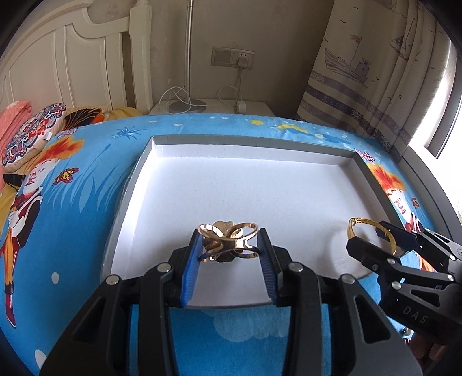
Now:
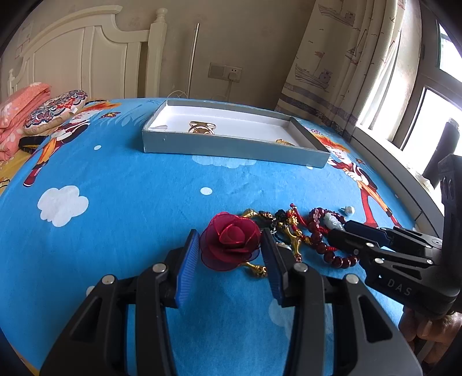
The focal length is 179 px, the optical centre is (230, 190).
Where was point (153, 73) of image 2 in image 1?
[141, 68]
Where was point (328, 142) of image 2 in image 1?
[384, 176]
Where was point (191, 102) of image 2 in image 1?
[190, 142]
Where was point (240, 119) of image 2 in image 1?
[279, 163]
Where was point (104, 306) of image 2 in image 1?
on the gripper
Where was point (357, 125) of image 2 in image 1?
[410, 144]
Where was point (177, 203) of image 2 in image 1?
out of view
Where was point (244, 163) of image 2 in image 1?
hidden
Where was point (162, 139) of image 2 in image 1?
hidden
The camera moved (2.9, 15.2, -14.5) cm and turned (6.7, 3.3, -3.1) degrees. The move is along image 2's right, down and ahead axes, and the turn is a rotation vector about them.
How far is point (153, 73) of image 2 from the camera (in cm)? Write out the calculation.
Same point in image 1: (141, 68)
Lens distortion: too large to triangulate
Depth ≈ 70.3 cm
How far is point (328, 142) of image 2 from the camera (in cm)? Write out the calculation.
Same point in image 1: (384, 176)
Lens distortion: too large to triangulate
Depth ≈ 41.9 cm
